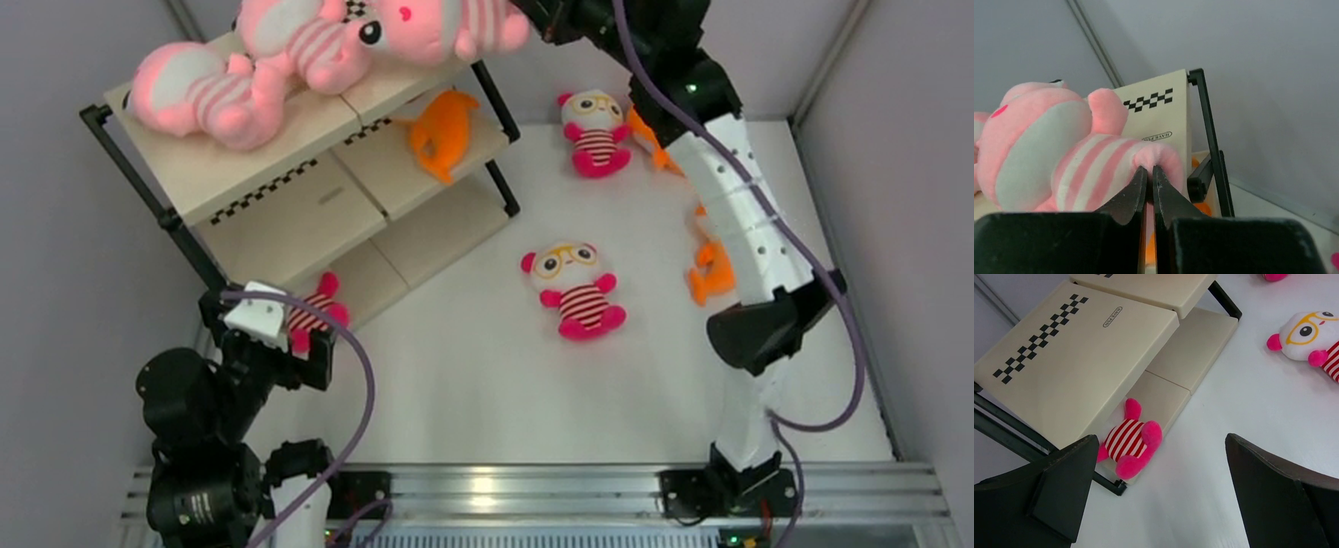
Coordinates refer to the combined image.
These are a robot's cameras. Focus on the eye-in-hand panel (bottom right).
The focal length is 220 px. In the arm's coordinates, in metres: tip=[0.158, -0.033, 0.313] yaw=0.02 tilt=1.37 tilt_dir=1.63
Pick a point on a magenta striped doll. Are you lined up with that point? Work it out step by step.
Magenta striped doll: at (1130, 439)
Going straight down, the gripper lands at: (1194, 499)
Error right in the picture ≈ -0.095 m
Error up in the picture ≈ 0.086 m
Picture right, in the arm's axes = (cos(yaw), sin(yaw)) = (cos(0.02), sin(0.02)) = (1.000, 0.020)
Picture up, in the arm's axes = (-sin(yaw), cos(yaw)) = (-0.020, 1.000)
Move = error right * picture right + error up * picture up = -0.095 * (1.000, 0.020) + 0.086 * (-0.020, 1.000) = (-0.097, 0.084) m
Target = tip + move = (0.158, -0.033) + (-0.097, 0.084) = (0.061, 0.051) m
Length of the move = sqrt((-0.097)^2 + 0.084^2) = 0.128 m
Lined up (within 0.02 m)? 0.128 >= 0.02, so no
